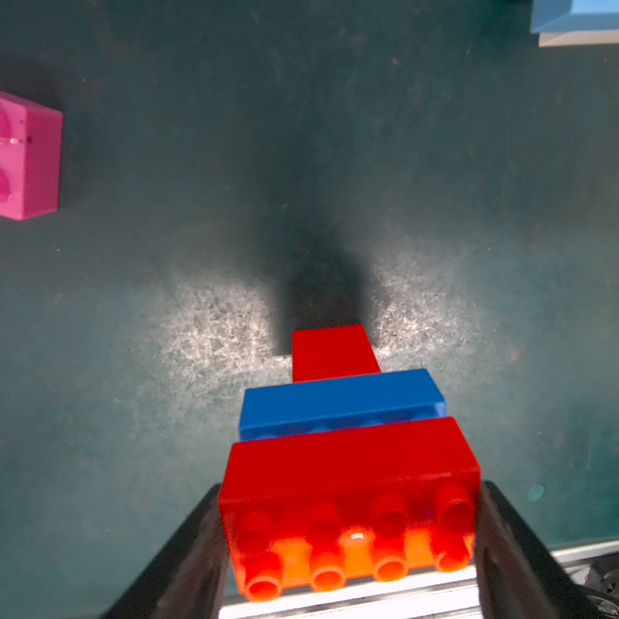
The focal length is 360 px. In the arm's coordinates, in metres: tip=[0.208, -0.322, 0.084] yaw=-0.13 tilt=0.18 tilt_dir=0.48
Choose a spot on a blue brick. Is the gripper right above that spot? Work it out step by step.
Blue brick: at (400, 396)
Where the gripper would land: (348, 512)
Error right in the image ≈ 0.017 m
Error up in the image ≈ 0.022 m
Image right, in the arm's axes = (cos(yaw), sin(yaw)) = (cos(-0.13), sin(-0.13)) = (0.992, -0.130)
Image up, in the arm's axes = (-sin(yaw), cos(yaw)) = (0.130, 0.992)
Move = error right * image right + error up * image up = 0.017 * (0.992, -0.130) + 0.022 * (0.130, 0.992) = (0.020, 0.020) m
Goal = tip + move = (0.208, -0.322) + (0.020, 0.020) = (0.228, -0.302) m
Length of the move = sqrt(0.020^2 + 0.020^2) = 0.028 m
Lined up (within 0.02 m)? 0.028 >= 0.02, so no
